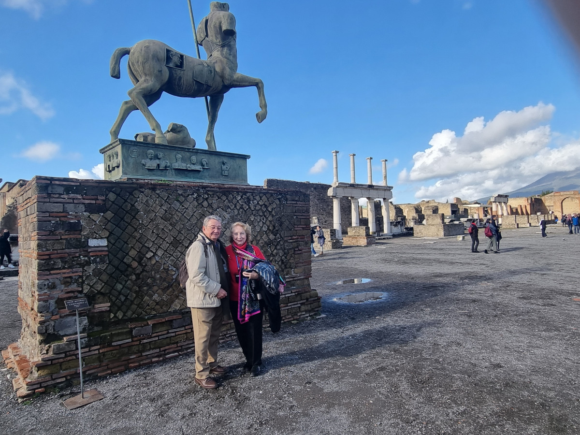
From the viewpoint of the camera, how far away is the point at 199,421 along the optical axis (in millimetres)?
2650

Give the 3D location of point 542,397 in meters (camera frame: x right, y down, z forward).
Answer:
(2.00, 1.42, 2.75)

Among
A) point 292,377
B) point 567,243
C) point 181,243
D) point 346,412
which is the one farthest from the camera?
point 567,243

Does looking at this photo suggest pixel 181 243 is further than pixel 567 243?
No

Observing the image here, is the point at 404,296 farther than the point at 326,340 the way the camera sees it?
Yes

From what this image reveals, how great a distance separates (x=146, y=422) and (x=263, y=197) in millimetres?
3256

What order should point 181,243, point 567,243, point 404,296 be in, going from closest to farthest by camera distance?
point 181,243 < point 404,296 < point 567,243

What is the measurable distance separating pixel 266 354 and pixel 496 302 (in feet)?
13.8

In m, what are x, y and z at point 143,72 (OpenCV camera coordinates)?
(-2.07, -2.05, 4.93)

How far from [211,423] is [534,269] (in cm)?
975

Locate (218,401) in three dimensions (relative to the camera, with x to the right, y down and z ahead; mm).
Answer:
(-607, 1554, 2939)

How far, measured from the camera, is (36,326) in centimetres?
338

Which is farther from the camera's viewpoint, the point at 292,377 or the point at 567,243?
the point at 567,243

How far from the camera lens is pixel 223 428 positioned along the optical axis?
254cm

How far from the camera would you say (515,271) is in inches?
361

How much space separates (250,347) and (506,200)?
48.2m

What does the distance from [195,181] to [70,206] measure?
178 centimetres

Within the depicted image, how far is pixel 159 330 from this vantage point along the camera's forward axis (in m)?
3.99

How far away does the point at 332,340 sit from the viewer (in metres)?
4.39

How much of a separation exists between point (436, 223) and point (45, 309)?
27.8 meters

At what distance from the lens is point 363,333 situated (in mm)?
4582

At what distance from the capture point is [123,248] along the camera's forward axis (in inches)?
153

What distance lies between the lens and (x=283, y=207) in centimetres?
548
